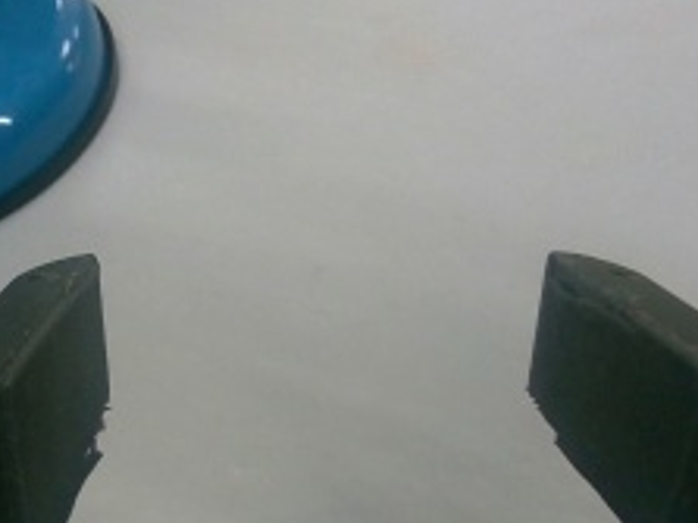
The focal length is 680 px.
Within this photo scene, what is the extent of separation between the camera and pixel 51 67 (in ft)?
0.681

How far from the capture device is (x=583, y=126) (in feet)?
0.701

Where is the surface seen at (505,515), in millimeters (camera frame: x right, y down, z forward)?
(33, 54, 144)

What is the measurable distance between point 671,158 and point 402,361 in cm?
10.2

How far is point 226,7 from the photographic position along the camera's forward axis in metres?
0.258

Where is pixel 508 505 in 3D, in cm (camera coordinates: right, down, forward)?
(3.3, 5.2, 14.6)

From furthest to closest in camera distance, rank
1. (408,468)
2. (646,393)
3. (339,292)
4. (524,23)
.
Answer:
(524,23), (339,292), (408,468), (646,393)

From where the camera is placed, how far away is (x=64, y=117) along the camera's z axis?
8.13 inches

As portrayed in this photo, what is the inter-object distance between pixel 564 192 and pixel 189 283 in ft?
0.350

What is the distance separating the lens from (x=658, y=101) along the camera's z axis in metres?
0.219

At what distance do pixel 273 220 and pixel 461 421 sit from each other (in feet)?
0.251

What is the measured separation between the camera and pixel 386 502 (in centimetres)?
14.6

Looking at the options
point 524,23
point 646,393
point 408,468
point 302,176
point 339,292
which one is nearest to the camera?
point 646,393

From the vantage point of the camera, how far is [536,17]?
24.6 cm

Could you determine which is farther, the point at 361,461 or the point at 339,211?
the point at 339,211

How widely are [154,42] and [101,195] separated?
0.075 meters

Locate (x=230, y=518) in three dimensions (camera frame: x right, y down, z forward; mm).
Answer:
(-26, 56, 143)

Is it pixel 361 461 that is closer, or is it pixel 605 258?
pixel 361 461

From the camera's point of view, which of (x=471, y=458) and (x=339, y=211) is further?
(x=339, y=211)

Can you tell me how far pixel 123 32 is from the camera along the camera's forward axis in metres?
0.252

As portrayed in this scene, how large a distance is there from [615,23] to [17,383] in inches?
9.16

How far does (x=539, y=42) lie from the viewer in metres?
0.238

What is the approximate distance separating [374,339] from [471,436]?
33 millimetres
